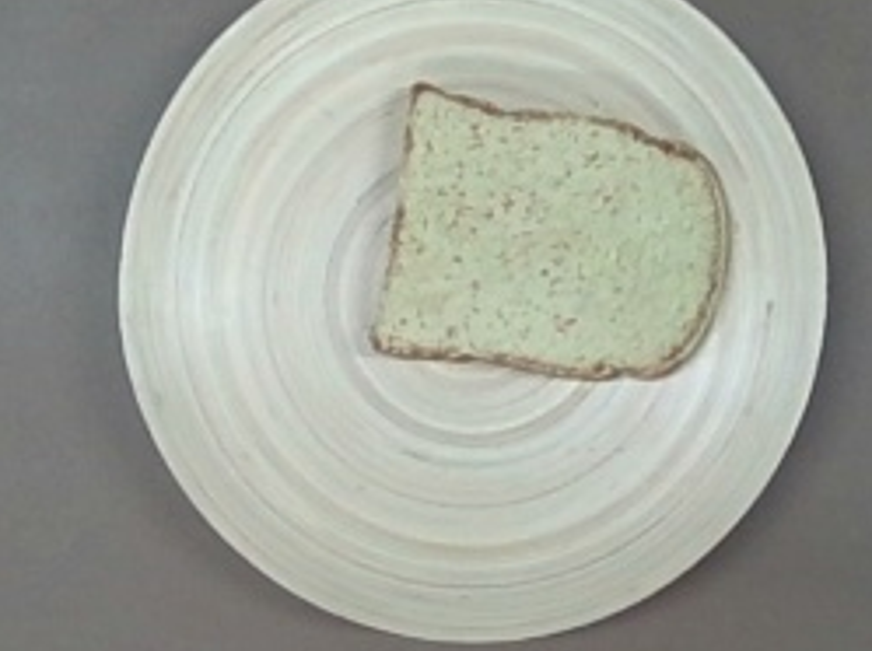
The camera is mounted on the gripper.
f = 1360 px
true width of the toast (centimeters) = 14.4
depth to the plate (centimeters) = 60.6
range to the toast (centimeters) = 58.3
